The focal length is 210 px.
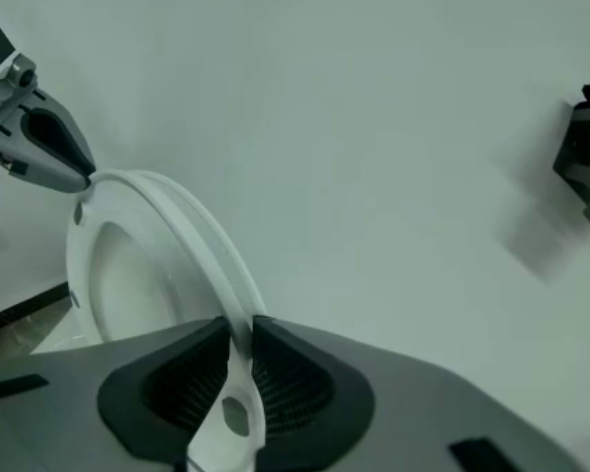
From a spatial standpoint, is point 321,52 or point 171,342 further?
point 321,52

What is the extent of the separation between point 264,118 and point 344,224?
0.194m

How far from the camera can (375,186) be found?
0.290 meters

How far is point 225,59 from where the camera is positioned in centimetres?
25.9

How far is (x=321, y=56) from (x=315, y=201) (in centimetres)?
21.7

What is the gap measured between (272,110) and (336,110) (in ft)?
0.302

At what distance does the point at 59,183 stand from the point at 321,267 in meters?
0.339

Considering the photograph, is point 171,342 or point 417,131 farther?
point 417,131

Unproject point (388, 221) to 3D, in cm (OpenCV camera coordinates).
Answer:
(13.2, -1.9, 29.9)

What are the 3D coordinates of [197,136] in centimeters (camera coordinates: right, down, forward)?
(-15.5, -16.4, 29.6)

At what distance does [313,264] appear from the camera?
325 mm

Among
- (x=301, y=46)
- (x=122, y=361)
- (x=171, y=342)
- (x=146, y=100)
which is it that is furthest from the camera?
(x=146, y=100)

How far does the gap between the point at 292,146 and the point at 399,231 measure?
19.4 cm

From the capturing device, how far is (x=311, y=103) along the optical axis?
0.882ft

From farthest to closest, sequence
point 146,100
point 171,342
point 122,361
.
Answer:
point 146,100
point 171,342
point 122,361

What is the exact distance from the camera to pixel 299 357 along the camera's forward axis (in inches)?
3.21

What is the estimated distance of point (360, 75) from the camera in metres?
0.253

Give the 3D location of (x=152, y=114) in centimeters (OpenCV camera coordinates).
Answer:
(-25.9, -22.8, 29.2)

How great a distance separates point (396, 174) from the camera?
0.928ft

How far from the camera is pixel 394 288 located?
321 millimetres

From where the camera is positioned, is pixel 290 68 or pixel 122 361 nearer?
pixel 122 361

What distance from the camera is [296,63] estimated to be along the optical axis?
25.5cm

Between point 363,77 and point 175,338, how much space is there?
354mm
